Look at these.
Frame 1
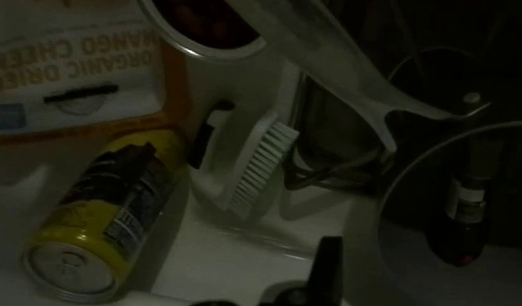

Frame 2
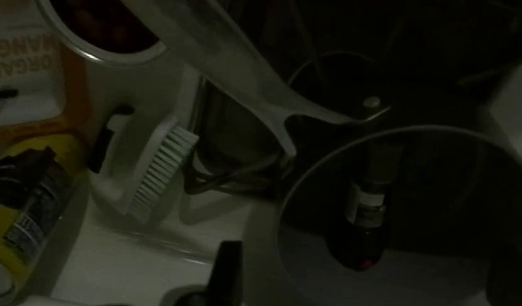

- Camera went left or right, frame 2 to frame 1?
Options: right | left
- left
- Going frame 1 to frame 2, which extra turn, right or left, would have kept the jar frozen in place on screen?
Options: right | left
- left
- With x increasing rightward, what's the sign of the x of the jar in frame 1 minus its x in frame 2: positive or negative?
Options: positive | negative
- positive
